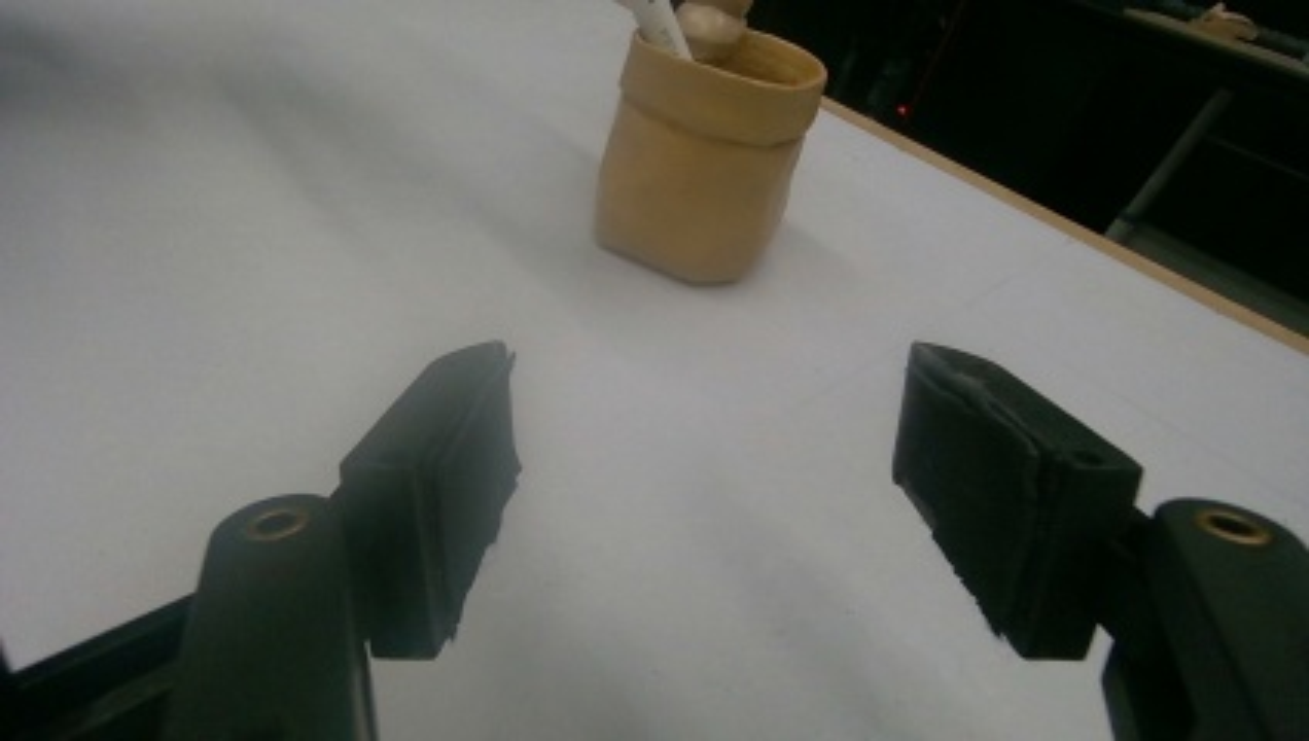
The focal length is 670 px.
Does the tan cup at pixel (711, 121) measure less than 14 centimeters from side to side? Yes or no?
yes

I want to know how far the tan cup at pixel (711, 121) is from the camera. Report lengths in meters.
about 0.213 meters

